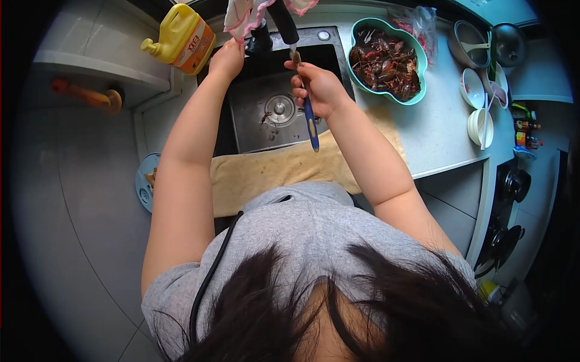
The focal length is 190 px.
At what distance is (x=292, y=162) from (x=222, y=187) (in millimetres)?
220

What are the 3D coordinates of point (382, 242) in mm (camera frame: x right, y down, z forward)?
(95, 77, 180)

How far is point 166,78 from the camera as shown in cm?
41.2

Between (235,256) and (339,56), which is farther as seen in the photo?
(339,56)

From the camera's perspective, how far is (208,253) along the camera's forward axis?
16.5 cm

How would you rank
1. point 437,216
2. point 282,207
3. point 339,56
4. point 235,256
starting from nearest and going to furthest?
1. point 235,256
2. point 282,207
3. point 339,56
4. point 437,216

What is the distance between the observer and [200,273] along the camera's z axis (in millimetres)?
140

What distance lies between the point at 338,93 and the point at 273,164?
11.63 inches

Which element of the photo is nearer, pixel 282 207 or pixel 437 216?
pixel 282 207

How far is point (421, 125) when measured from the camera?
0.495 meters

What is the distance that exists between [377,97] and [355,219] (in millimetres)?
408

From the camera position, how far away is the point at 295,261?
16.2cm

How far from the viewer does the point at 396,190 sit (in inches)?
10.70

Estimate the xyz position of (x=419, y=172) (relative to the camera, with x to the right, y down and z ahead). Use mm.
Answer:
(406, -1, 524)

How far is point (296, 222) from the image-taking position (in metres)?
0.207

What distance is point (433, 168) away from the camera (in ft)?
1.722

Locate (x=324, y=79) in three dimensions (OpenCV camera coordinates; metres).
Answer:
(0.043, -0.142, 0.256)

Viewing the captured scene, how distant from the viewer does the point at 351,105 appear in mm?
263

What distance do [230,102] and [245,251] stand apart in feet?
2.082

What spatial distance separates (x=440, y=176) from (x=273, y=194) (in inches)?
95.25

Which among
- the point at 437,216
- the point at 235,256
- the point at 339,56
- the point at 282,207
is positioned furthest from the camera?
the point at 437,216

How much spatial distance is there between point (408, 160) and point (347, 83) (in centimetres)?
30.4
